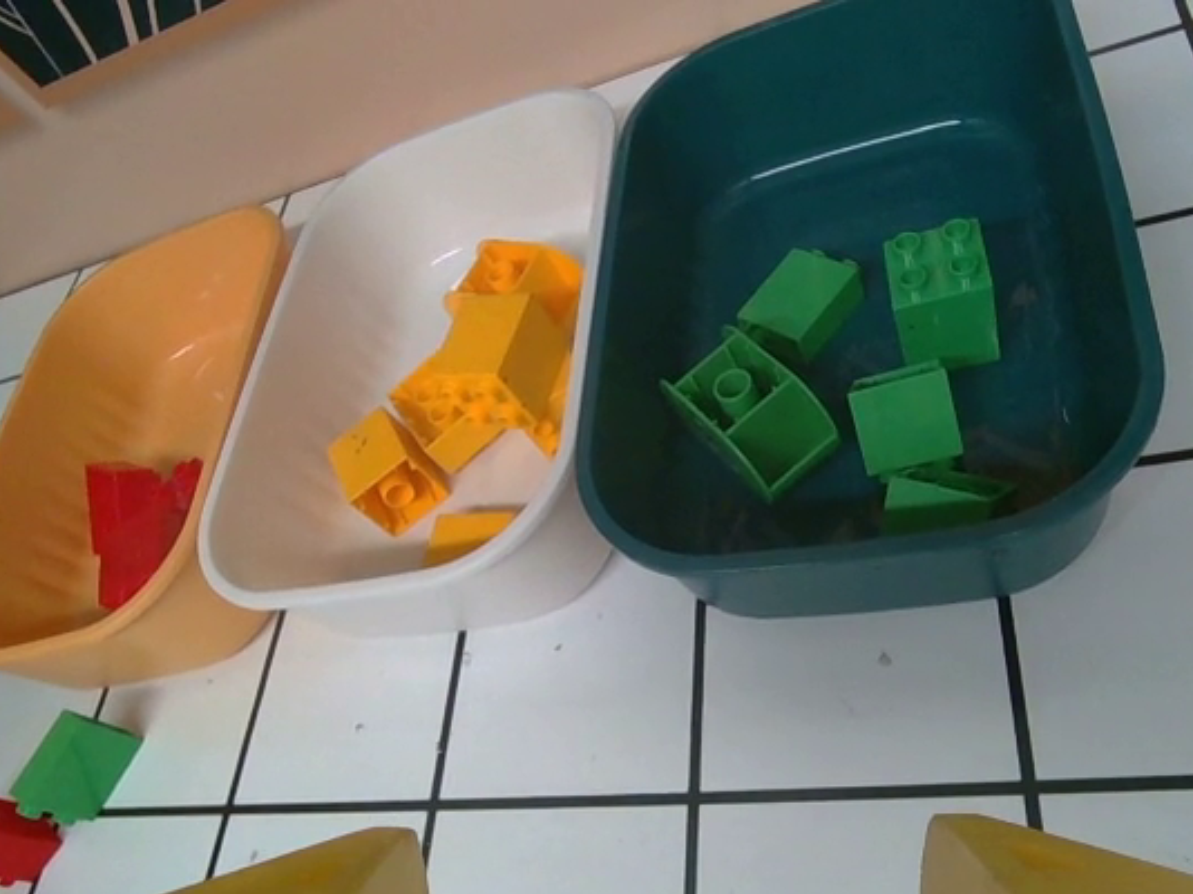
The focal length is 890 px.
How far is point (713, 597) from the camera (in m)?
0.280
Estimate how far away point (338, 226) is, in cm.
42.0
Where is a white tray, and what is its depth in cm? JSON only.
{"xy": [389, 240], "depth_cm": 43.8}
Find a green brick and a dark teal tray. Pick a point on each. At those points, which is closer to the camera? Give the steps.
Green brick: at (941, 280), depth ≈ 28.6 cm
Dark teal tray: at (845, 124), depth ≈ 37.3 cm
Depths: 28.6 < 37.3
Answer: green brick
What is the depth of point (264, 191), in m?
0.578
